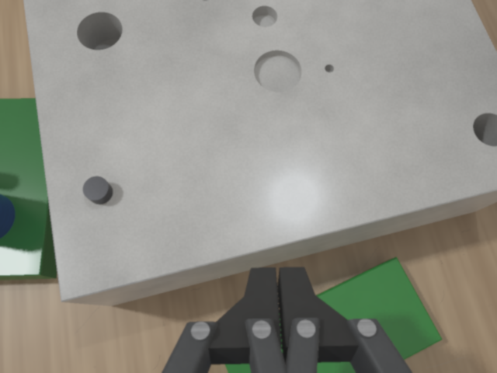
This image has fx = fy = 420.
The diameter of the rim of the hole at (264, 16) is 1.2cm.
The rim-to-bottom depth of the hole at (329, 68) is 0.4cm.
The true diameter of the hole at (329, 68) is 0.4cm.
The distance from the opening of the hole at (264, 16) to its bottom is 0.6cm.
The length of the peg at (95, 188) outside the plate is 0.7cm.
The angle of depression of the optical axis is 73 degrees.
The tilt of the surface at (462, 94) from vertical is 90 degrees.
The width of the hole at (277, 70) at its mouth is 2.1cm.
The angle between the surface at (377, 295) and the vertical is 90 degrees.
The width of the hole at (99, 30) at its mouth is 2.1cm.
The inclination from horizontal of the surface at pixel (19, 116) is 0 degrees.
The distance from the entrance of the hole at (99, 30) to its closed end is 2.0cm.
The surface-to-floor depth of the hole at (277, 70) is 0.4cm.
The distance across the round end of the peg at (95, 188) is 1.0cm.
